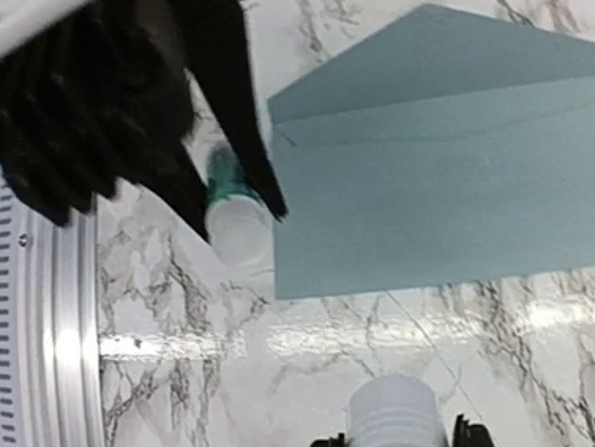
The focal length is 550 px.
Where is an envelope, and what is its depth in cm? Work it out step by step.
Pixel: (460, 150)
Edge pixels: (436, 7), (467, 280)
Apparent span = √((467 − 436)² + (280 − 7)²) = 275 px
Real span ≈ 15.3 cm
Depth = focal length × real span ÷ apparent span = 550 × 15.3 ÷ 275 = 30.6 cm
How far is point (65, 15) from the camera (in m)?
0.075
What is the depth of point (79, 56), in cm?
7.2
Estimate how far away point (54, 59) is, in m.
0.069
